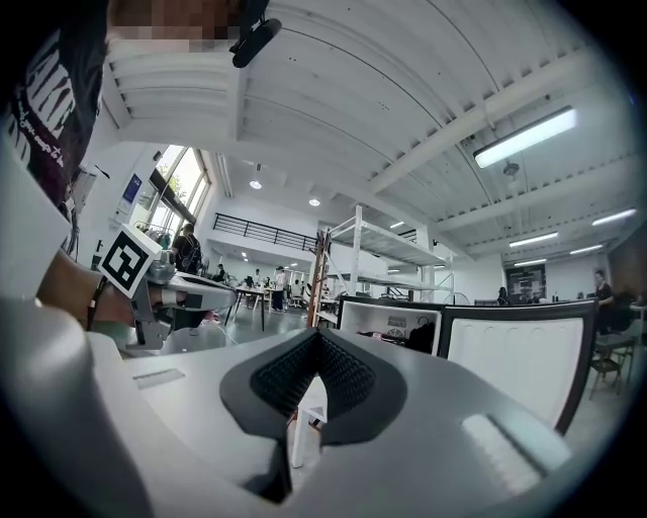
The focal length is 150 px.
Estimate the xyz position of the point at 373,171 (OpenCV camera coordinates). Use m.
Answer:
(0.725, -1.167, 1.935)

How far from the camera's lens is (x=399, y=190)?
7.164 ft

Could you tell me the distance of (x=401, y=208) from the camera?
7.774ft

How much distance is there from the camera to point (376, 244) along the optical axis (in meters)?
1.738

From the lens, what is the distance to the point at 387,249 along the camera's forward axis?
6.097 ft

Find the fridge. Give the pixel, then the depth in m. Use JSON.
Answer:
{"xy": [389, 326], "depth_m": 0.666}

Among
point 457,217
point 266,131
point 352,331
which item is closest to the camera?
point 352,331

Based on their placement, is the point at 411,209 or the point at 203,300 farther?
the point at 411,209

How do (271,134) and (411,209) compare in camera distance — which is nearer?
(271,134)

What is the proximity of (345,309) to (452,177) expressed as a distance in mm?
2363

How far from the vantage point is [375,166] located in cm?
183.1

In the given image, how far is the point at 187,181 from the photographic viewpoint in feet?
12.532

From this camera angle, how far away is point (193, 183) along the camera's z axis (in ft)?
13.748

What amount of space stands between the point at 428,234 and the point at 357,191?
1674 millimetres

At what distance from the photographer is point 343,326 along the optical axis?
0.615m

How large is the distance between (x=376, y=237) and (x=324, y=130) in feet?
4.311

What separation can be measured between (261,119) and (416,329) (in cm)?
223.5

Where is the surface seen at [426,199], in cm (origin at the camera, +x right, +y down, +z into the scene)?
(177.7, -93.2, 222.9)
